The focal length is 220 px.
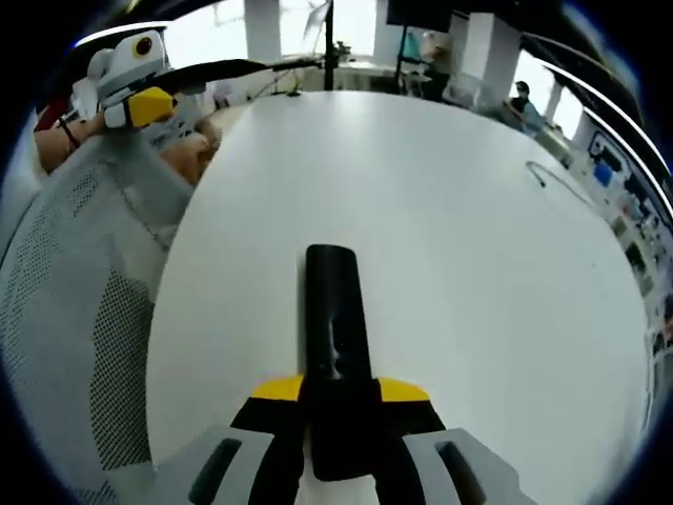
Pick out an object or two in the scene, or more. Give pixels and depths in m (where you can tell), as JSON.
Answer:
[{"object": "remote", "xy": [334, 326], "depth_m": 0.116}, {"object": "mesh chair", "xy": [79, 316]}]

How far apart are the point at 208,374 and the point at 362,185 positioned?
224 millimetres

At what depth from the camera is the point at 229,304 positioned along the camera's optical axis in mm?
149

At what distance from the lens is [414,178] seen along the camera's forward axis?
24.1cm

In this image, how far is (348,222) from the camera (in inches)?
7.68

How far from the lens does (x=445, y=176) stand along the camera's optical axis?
250mm

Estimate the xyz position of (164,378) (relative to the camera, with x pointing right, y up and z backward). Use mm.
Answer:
(-128, -81, -112)

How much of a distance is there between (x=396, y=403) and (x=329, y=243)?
0.13 m

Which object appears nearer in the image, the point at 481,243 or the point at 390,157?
the point at 481,243

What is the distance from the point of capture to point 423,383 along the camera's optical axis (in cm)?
12.3

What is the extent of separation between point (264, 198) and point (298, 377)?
0.18 meters

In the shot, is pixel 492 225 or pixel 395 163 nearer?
pixel 492 225

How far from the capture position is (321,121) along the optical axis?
1.110 feet

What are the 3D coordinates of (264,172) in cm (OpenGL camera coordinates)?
(-8.8, 11.6, -24.0)

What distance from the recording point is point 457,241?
18.8 centimetres

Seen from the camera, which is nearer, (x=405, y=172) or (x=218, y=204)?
(x=218, y=204)

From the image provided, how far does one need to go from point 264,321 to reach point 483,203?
272mm

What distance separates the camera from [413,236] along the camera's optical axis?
0.620 ft
